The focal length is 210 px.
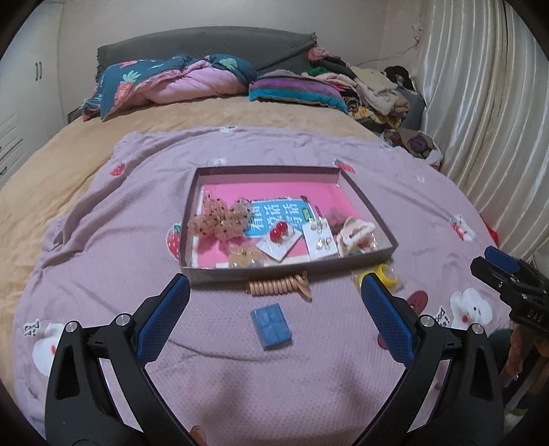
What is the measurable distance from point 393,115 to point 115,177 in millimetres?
1986

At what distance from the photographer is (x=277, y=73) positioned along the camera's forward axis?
114.0 centimetres

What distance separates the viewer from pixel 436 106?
48.67 inches

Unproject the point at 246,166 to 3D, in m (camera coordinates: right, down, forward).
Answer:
(-0.053, -0.100, 0.393)

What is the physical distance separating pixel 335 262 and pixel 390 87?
1945 millimetres

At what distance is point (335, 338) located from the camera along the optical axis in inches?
8.01

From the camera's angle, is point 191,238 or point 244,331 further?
point 191,238

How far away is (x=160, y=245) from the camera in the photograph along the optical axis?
0.270 m

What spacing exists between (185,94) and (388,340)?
129.4 centimetres

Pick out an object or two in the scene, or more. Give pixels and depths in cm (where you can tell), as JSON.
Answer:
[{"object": "coiled hair tie", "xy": [277, 286]}, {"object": "tray", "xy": [366, 204], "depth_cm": 35.7}, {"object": "blue box", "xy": [271, 326], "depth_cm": 19.2}]

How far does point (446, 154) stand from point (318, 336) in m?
1.808

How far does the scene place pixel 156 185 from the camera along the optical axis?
35.2cm

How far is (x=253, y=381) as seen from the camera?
16.2cm

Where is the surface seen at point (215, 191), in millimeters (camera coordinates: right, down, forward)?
(-108, -50, 381)

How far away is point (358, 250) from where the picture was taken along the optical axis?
0.308 meters

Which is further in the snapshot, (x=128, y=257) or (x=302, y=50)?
(x=302, y=50)

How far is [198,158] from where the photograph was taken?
451 mm

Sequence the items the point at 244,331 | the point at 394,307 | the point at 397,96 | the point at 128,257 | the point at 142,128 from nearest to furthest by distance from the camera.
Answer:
the point at 394,307 < the point at 244,331 < the point at 128,257 < the point at 142,128 < the point at 397,96
